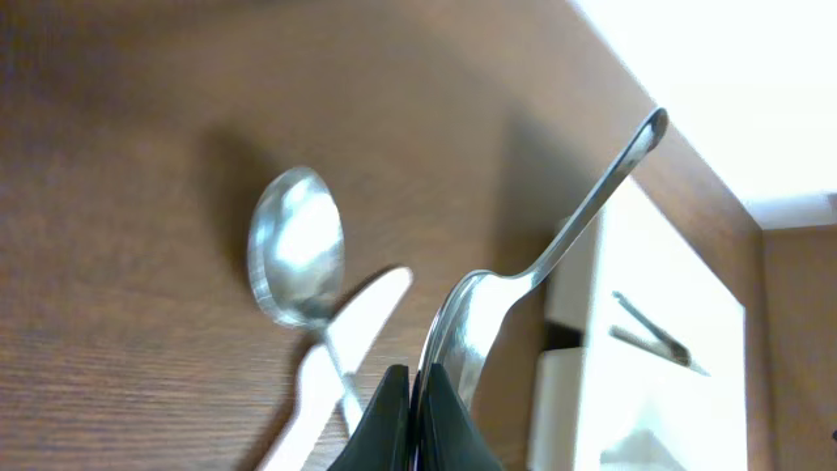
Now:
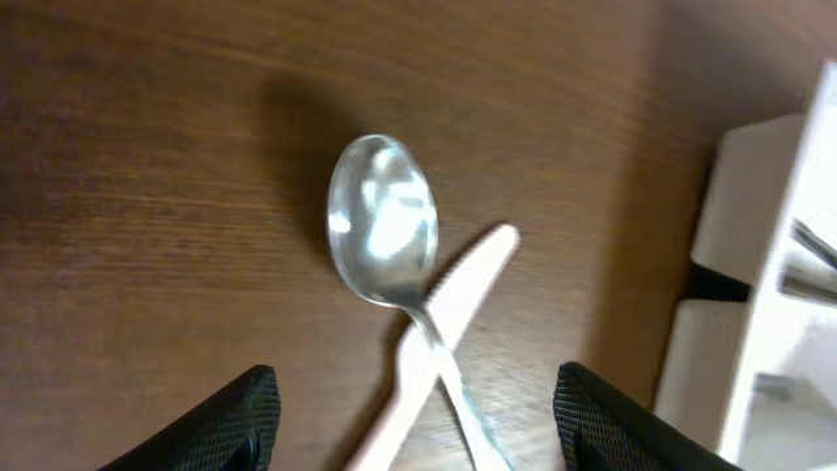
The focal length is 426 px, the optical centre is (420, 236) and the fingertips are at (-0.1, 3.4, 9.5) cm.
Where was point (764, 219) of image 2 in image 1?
[585, 279]
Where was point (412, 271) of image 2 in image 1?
[321, 289]
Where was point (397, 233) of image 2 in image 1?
[312, 244]
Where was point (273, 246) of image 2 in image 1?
[197, 262]
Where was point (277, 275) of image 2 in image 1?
[197, 288]
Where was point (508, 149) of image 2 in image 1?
[400, 209]
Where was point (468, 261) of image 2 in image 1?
[368, 293]
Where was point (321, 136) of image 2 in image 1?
[249, 180]
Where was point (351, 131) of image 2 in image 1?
[274, 176]
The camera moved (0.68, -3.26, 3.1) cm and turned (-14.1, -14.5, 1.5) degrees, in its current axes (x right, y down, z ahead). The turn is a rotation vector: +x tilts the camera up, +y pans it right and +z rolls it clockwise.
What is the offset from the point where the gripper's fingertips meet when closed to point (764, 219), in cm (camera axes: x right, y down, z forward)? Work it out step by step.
Same point in image 1: (585, 279)
Lens distortion: small
Corrected for the turn = (585, 279) rotated by (14.1, 14.5, -1.5) degrees = (728, 165)
Disparity in y = 165 - 219 = -54 px
Pixels from centre = 165 - 236 = -71 px
Depth = (focal length × move down - pixels from centre × move ahead) / disparity = (426 × (-3.26) - (-71) × 3.1) / (-54) = (-1388.76 - (-220.1)) / (-54) = -1168.66 / (-54) = 21.6 cm
Right of the camera ≈ 17.7 cm
Down from the camera ≈ -0.9 cm
Offset = (right, down, depth) - fingertips = (17.7, -0.9, 21.6) - (-0.1, 3.4, 9.5) = (17.8, -4.3, 12.1) cm
Would the fingertips close on that exact spot? no
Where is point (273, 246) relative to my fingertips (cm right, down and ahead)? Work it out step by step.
Same point in image 1: (197, 262)
Lens distortion: small
Corrected for the turn = (197, 262) rotated by (14.1, 14.5, -1.5) degrees = (318, 162)
Disparity in y = 162 - 246 = -84 px
Pixels from centre = 162 - 236 = -74 px
Depth = (focal length × move down - pixels from centre × move ahead) / disparity = (426 × (-3.26) - (-74) × 3.1) / (-84) = (-1388.76 - (-229.4)) / (-84) = -1159.36 / (-84) = 13.8 cm
Right of the camera = (x - centre x) × depth / focal length = (273 - 420) × 13.8 / 426 = -4.8 cm
Down from the camera = (y - centre y) × depth / focal length = (246 - 236) × 13.8 / 426 = 0.3 cm
Offset = (right, down, depth) - fingertips = (-4.8, 0.3, 13.8) - (-0.1, 3.4, 9.5) = (-4.7, -3.1, 4.3) cm
Would the fingertips close on that exact spot? no
